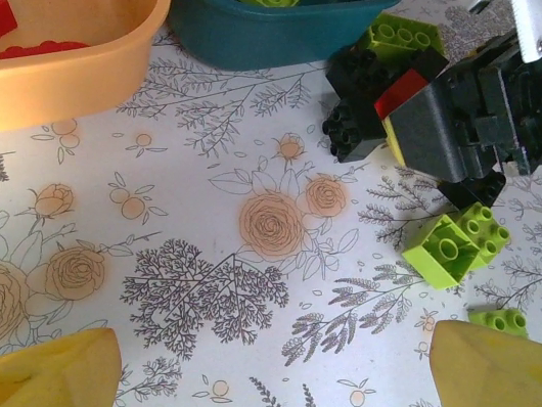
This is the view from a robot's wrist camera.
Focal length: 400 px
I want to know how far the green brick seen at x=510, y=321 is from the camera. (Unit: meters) 0.238 m.
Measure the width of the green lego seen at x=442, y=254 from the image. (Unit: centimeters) 3.3 cm.
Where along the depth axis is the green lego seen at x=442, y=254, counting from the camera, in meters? 0.232 m.
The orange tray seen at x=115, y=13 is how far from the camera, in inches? 9.9 in.
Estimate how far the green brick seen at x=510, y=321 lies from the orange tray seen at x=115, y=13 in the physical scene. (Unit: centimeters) 31.0 cm.
